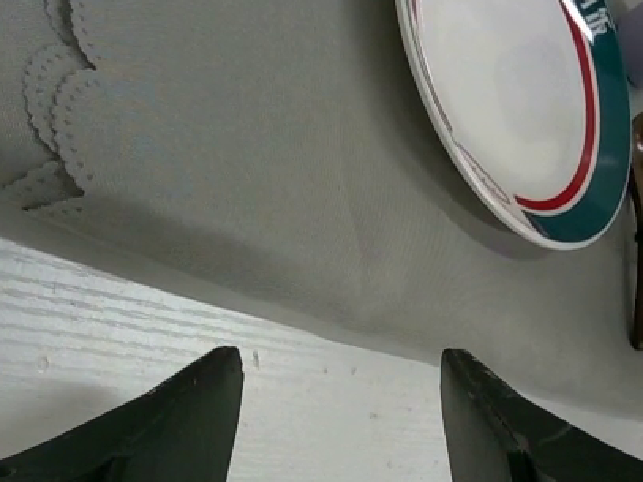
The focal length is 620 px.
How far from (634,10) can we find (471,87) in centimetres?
21.2

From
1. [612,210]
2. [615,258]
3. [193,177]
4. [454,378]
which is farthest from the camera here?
[615,258]

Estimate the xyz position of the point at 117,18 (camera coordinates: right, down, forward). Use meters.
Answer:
(-0.055, -0.060, 0.178)

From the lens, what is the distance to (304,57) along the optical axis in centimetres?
22.8

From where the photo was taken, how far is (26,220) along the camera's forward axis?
0.563 feet

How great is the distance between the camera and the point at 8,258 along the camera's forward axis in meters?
0.167

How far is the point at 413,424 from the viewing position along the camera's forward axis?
246 mm

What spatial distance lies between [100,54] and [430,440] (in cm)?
18.5

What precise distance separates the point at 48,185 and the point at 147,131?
0.105ft

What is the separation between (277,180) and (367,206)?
4.2cm

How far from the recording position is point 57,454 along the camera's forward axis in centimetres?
8.4

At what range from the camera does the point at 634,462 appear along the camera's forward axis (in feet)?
0.249

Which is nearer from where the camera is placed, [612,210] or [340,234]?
[340,234]

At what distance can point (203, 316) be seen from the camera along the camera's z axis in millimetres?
198

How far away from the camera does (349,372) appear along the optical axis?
230 mm

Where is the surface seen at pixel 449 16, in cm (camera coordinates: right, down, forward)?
(5.9, -10.2, 28.8)

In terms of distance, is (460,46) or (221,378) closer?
(221,378)

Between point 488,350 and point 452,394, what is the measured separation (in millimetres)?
146

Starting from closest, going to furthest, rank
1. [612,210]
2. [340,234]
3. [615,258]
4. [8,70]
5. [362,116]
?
[8,70] → [340,234] → [362,116] → [612,210] → [615,258]

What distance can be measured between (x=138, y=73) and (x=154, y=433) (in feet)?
0.383

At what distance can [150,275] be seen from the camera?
0.623 feet

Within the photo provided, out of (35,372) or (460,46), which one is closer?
(35,372)

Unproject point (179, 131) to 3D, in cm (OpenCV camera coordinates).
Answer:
(-4.0, -3.1, 18.3)
